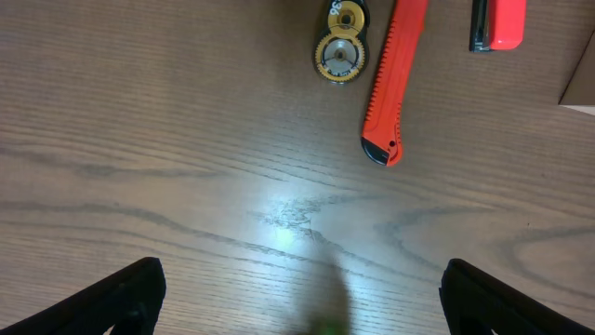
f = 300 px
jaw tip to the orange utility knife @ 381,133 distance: 18.5 cm
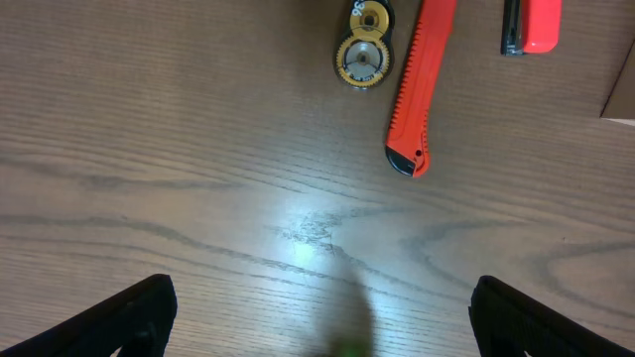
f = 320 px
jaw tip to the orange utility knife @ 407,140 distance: 18.6 cm
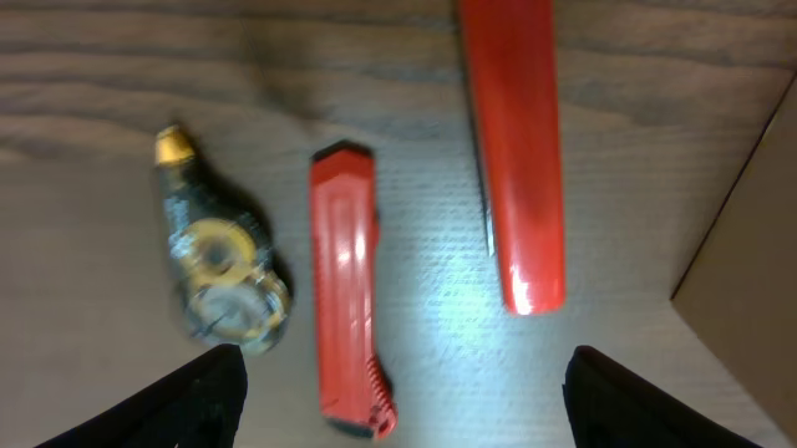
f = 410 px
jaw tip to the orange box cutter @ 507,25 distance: 8.8 cm
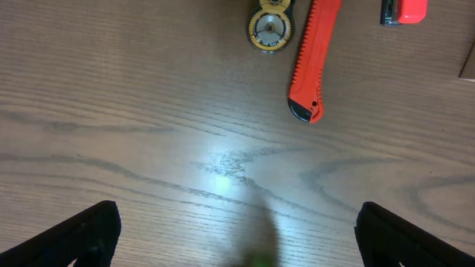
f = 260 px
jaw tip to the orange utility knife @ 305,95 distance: 18.5 cm
